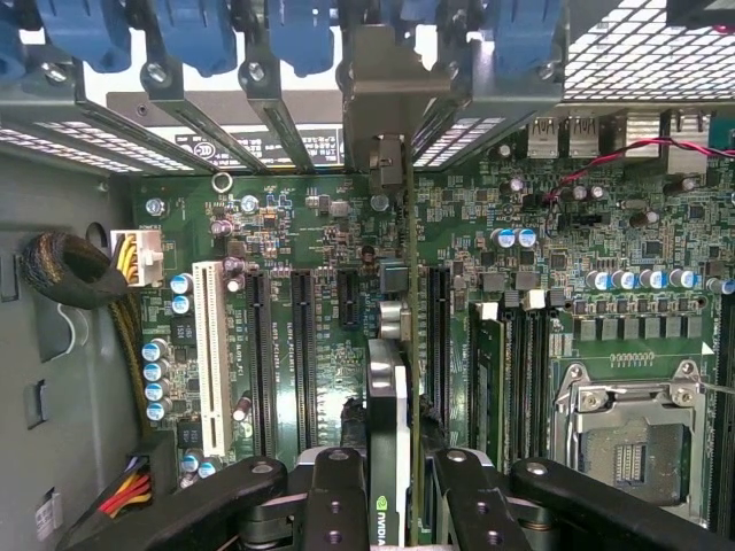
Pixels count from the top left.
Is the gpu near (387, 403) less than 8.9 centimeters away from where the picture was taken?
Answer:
nope
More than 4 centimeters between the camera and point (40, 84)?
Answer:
yep
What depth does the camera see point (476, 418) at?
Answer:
21.4 centimeters
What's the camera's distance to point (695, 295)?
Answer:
21.5 centimeters
